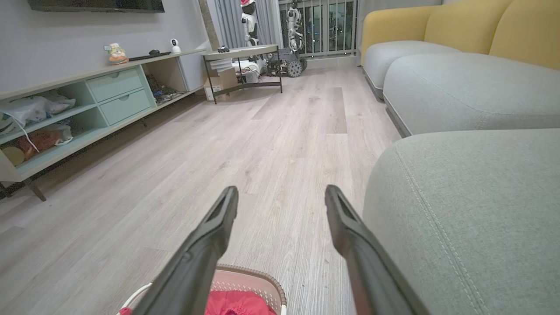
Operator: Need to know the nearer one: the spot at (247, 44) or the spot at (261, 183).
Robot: the spot at (261, 183)
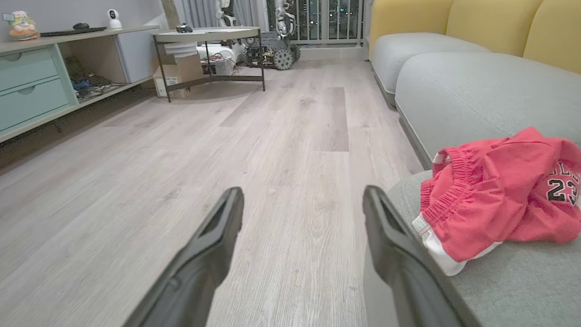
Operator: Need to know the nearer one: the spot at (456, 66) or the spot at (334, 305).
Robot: the spot at (334, 305)
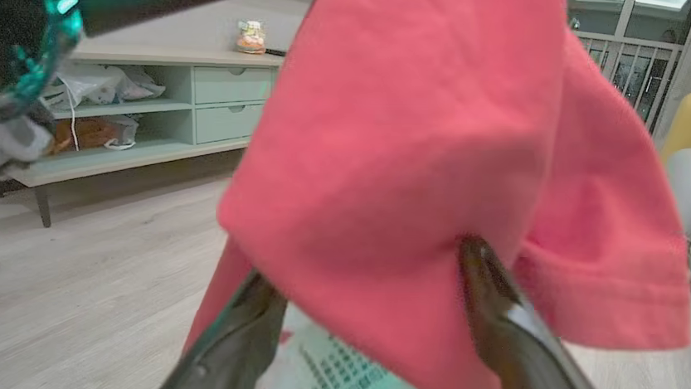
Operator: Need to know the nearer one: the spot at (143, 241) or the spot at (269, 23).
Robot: the spot at (143, 241)
